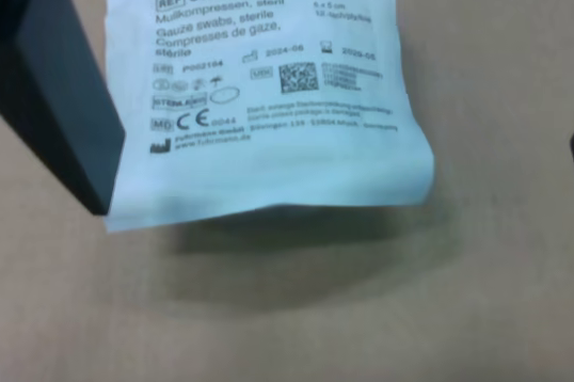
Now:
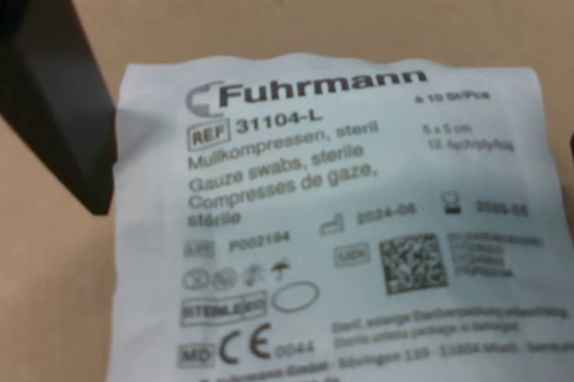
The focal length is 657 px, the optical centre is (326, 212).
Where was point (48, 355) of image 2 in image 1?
hidden
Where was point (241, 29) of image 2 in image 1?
out of view
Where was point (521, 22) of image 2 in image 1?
out of view
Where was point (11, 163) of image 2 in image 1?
hidden
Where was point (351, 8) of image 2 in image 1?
out of view
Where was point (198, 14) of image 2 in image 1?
out of view
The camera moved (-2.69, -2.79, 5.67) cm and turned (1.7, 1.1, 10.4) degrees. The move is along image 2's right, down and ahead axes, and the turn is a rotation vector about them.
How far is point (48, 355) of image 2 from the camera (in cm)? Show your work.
Match in image 1: hidden, so can't triangulate
Depth by eye ≈ 11.9 cm
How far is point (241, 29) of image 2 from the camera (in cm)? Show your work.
Match in image 1: out of view, so can't triangulate
Depth by eye ≈ 15.5 cm
